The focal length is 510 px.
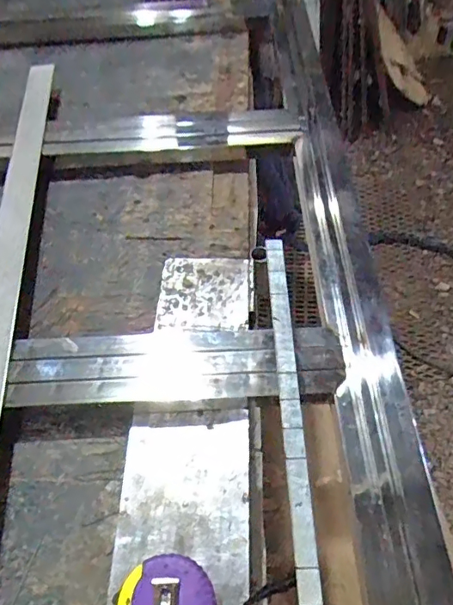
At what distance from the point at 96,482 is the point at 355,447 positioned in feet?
0.758

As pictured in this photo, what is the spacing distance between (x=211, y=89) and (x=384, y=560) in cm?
72.3

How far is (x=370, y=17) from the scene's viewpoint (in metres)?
1.692

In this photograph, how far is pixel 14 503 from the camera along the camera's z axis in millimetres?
442

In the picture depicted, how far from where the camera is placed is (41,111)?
759 millimetres

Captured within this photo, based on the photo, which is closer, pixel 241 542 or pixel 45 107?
pixel 241 542

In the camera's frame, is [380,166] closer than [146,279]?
No

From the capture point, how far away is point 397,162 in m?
1.939

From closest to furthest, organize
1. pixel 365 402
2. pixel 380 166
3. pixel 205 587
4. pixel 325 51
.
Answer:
pixel 205 587, pixel 365 402, pixel 325 51, pixel 380 166

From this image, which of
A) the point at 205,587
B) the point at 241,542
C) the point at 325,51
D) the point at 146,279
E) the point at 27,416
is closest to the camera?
the point at 205,587

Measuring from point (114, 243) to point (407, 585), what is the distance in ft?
1.580

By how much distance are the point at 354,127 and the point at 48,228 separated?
1.567m

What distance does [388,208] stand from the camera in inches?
70.23

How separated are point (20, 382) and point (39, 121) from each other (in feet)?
1.401

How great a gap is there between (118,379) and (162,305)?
11.4cm

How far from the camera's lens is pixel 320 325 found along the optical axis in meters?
0.518

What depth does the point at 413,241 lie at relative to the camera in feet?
5.653

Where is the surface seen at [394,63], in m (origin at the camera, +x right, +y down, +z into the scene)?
(0.600, -0.848, 1.897)

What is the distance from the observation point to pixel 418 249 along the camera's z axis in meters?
1.702

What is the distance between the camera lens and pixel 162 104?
82.3cm

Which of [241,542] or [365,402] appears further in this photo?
[365,402]

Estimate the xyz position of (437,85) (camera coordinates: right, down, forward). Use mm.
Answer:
(831, -850, 2095)

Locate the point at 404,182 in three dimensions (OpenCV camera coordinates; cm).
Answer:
(62.6, -42.0, 184.2)
